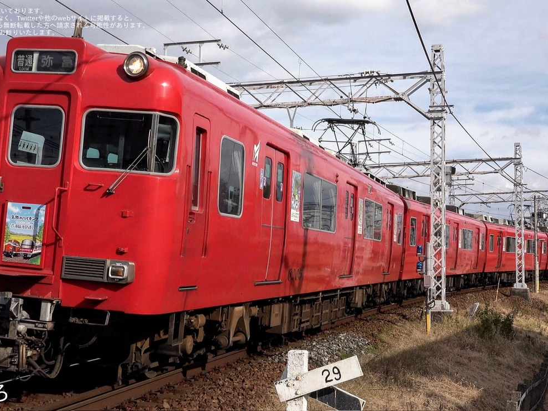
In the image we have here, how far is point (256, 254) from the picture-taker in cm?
867

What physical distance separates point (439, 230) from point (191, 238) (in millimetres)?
15680

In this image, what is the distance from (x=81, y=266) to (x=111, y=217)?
53 cm

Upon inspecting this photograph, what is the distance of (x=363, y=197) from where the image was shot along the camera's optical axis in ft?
46.9

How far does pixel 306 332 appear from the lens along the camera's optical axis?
42.8 ft

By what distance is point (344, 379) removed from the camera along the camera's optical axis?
520 centimetres

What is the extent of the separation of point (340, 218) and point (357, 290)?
316 centimetres

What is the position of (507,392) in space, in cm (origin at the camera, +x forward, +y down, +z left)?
(1038, 284, -356)

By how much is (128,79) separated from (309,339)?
279 inches

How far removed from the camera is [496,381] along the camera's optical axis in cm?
1102

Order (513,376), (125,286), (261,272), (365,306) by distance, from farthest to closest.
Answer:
(365,306)
(513,376)
(261,272)
(125,286)

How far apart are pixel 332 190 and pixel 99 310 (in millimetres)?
6384

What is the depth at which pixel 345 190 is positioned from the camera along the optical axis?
42.5ft

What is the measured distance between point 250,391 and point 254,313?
187cm

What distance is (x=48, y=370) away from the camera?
6.58m

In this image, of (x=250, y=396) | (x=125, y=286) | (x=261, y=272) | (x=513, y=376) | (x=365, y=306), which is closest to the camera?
(x=125, y=286)

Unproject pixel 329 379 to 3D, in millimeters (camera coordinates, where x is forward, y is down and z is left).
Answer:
(5312, 1369, -438)

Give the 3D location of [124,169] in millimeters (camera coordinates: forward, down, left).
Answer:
(6469, -348, 1444)

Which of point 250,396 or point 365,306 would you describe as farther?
point 365,306

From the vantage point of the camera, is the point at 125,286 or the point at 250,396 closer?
the point at 125,286

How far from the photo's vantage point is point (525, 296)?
91.8 ft

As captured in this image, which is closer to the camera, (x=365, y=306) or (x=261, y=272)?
(x=261, y=272)

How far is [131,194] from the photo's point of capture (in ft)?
20.8
